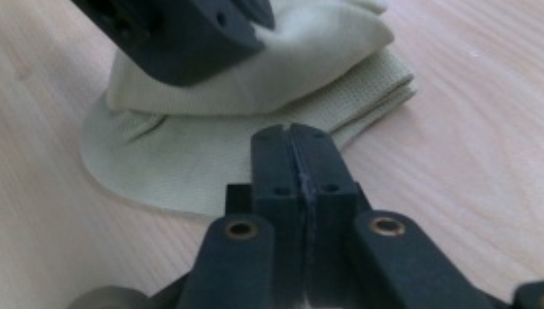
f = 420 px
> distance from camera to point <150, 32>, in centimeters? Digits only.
8.0
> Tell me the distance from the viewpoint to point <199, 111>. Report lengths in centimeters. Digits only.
11.4
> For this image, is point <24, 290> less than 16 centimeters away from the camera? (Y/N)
Y
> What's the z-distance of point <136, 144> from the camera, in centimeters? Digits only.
12.0
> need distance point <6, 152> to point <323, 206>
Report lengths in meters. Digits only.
0.110
